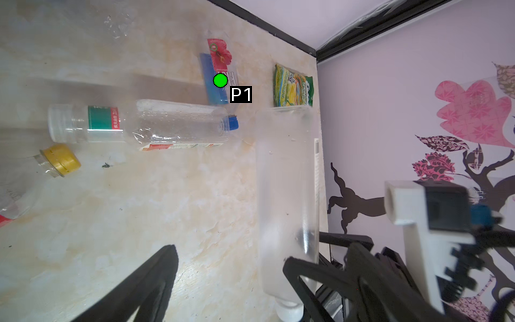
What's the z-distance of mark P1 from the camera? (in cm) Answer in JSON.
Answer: {"result_cm": 30.8}
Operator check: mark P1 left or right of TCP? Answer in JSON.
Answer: {"result": "left"}
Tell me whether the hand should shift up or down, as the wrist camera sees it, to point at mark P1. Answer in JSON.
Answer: {"result": "up"}
